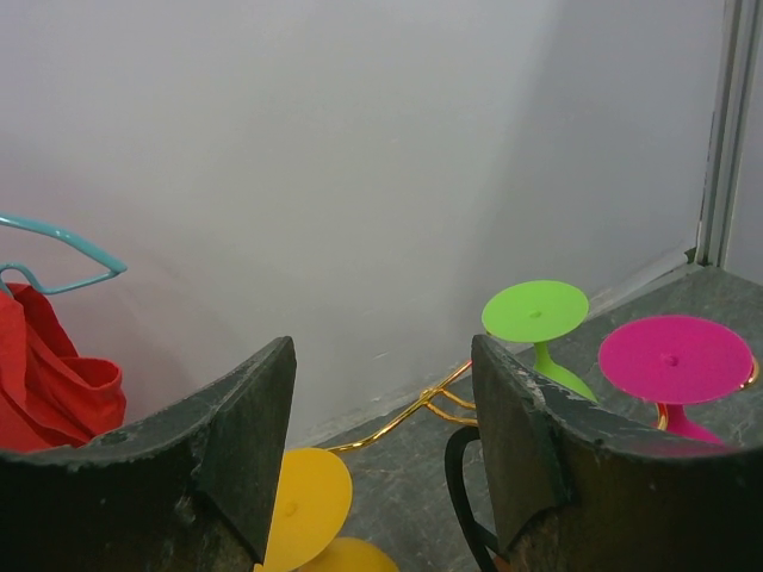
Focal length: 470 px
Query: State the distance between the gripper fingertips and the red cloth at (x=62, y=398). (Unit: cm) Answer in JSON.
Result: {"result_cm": 32.9}
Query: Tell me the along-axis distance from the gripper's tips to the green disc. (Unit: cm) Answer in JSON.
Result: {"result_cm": 12.4}
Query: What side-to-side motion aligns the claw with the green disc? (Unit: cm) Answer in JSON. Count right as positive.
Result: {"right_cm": 11.5}
